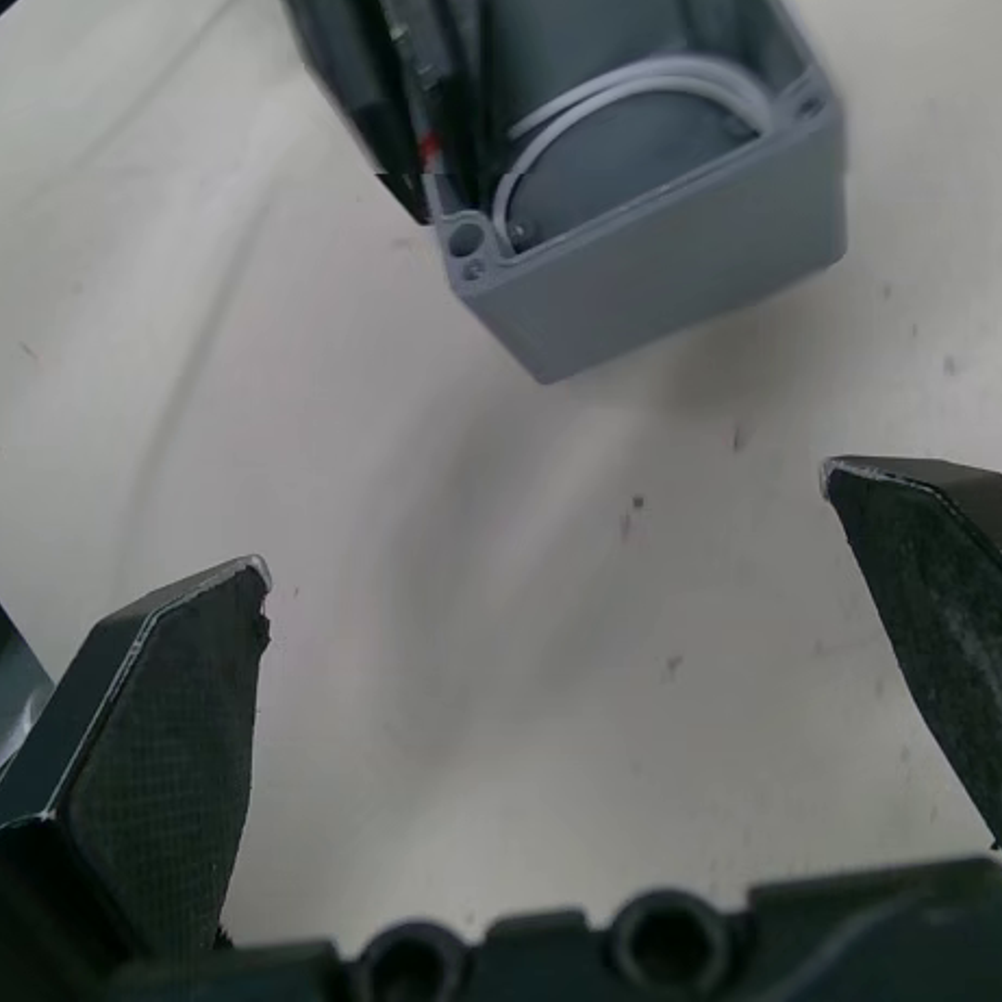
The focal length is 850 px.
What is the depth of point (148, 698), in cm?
7.4
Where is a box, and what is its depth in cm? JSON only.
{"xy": [653, 218], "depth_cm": 13.5}
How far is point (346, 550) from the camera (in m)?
0.20
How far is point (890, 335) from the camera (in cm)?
17.5
